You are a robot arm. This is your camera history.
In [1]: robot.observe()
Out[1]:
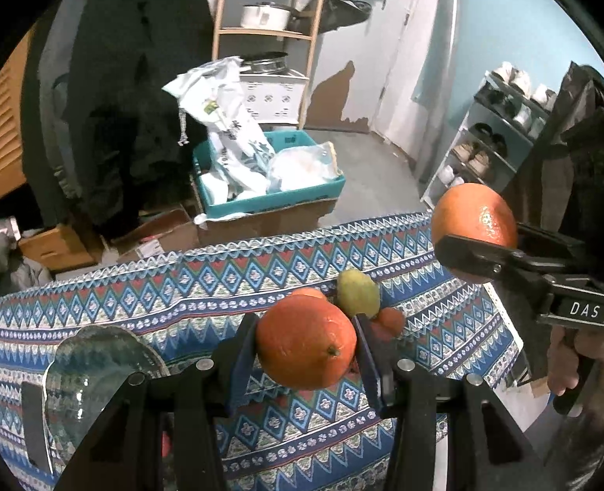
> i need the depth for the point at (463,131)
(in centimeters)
90.3
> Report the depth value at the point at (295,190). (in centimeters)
53.4
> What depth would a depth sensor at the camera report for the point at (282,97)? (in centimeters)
63.2
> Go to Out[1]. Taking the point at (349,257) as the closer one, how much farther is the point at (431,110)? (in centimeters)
77.6
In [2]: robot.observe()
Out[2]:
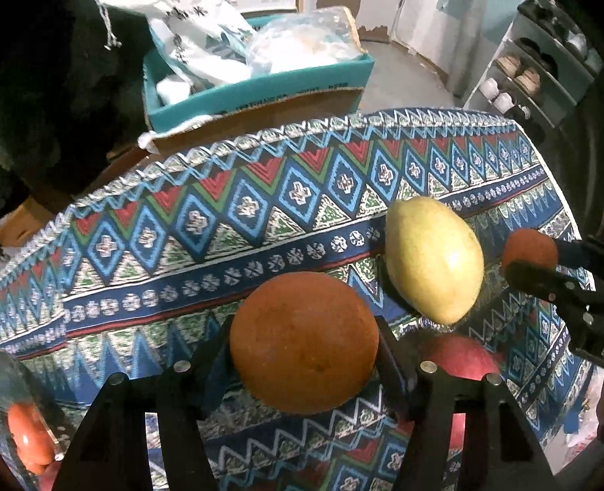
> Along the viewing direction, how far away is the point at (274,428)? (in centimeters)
11.3
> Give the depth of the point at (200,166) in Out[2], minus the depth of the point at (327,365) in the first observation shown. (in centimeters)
6.9
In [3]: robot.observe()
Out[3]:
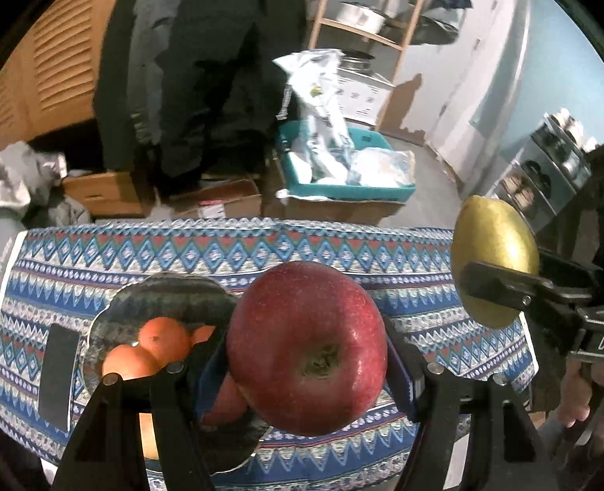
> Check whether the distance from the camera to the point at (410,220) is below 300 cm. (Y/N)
Y
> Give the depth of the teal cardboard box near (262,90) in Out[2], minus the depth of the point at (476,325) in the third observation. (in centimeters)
-10.9
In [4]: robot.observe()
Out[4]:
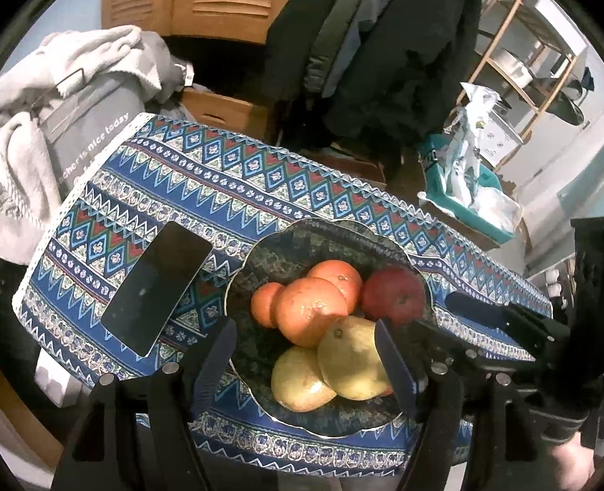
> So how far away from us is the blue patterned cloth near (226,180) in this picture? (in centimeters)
32.0
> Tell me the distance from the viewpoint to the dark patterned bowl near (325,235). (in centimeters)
33.2
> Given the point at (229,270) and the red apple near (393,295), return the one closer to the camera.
red apple near (393,295)
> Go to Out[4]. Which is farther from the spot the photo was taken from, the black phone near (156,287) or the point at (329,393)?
black phone near (156,287)
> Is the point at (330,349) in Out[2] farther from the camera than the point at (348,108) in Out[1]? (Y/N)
N
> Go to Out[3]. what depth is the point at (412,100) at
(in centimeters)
139.7
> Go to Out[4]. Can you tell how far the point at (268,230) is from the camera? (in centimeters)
31.7
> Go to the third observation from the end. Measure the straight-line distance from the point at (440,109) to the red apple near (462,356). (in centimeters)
25.7
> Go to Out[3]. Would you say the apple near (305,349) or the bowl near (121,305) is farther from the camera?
bowl
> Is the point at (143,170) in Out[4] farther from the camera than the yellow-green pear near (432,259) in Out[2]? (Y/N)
Y
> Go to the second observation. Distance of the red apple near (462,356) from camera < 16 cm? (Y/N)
Y
